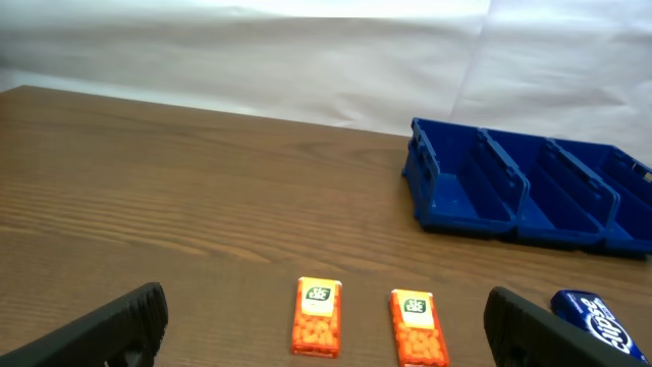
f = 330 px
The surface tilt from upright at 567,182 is 2°.
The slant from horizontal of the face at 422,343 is 2°.
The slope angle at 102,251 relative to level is 0°.
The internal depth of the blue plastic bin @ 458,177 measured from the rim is 79 mm.
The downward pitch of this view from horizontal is 33°.
